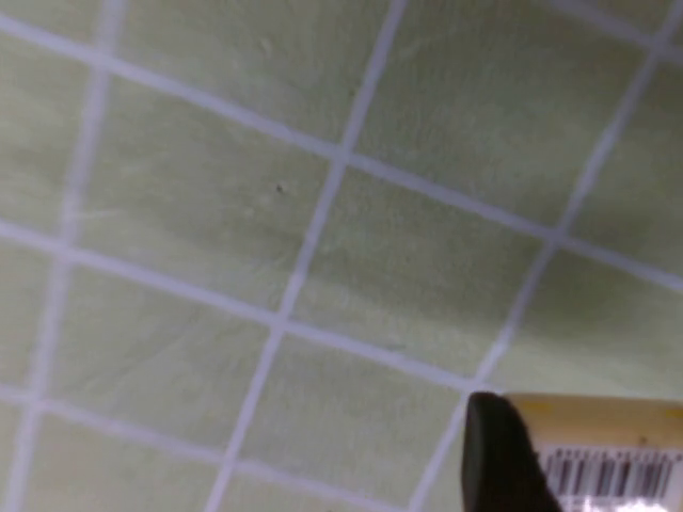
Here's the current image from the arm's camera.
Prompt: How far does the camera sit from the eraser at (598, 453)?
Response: ~114mm

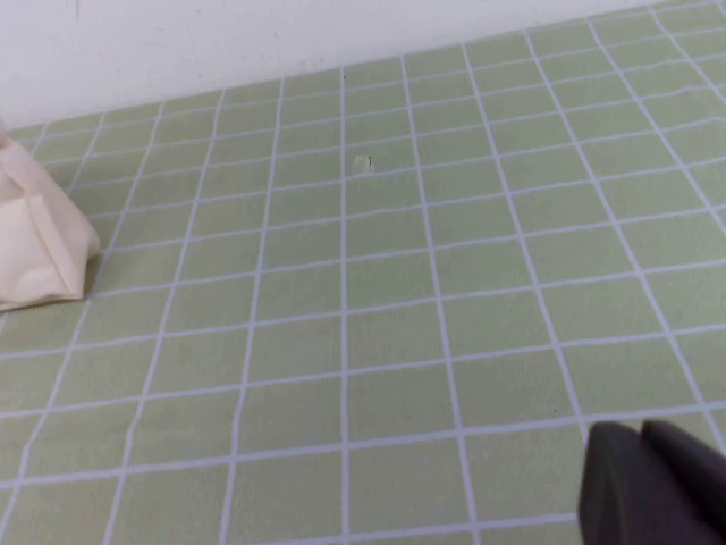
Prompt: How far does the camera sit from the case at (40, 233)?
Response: ~359mm

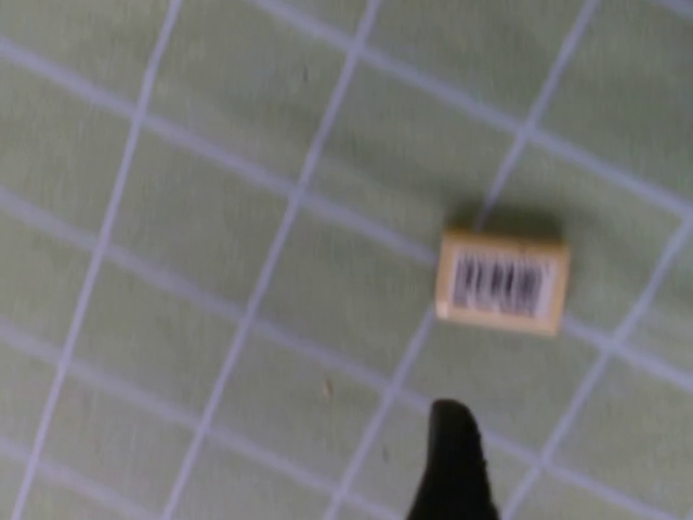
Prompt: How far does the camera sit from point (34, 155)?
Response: ~205mm

